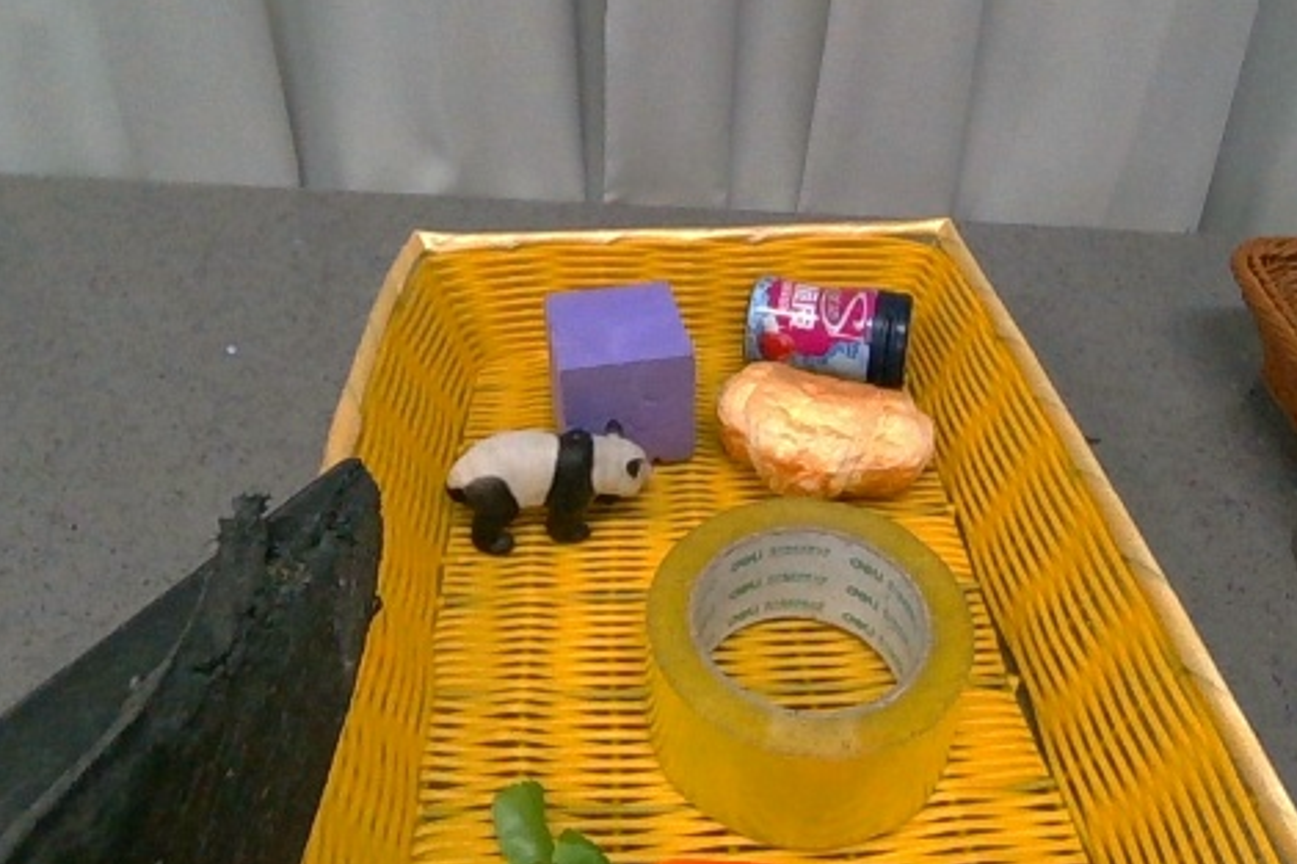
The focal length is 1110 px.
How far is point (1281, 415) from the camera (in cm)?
56.3
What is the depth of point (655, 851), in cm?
34.9
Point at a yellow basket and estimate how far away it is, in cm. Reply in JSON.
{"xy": [1110, 799], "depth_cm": 35.4}
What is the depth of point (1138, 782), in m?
0.35
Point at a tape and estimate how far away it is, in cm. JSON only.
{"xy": [818, 779], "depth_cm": 33.0}
